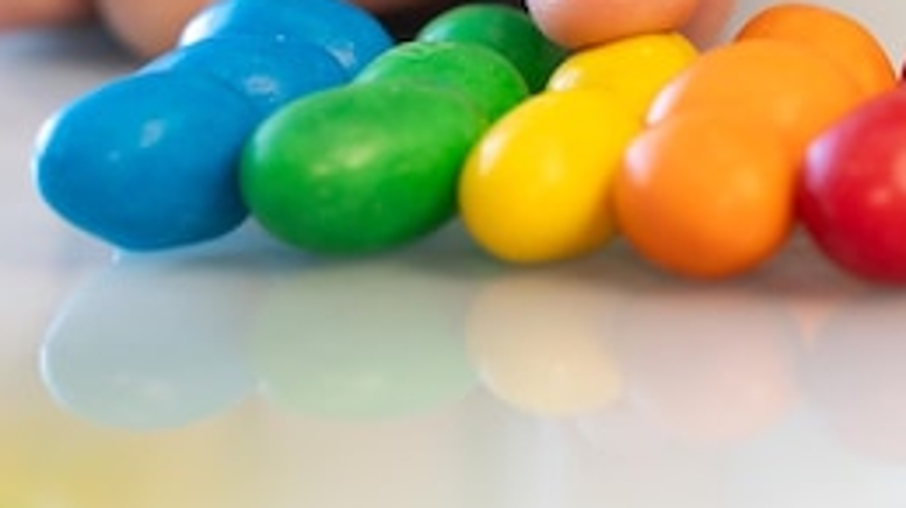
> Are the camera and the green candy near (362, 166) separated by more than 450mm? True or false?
false
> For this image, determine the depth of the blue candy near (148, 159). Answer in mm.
318
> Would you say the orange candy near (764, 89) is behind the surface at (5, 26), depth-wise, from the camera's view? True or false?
false
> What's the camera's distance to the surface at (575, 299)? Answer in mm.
315
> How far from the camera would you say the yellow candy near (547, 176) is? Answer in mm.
313
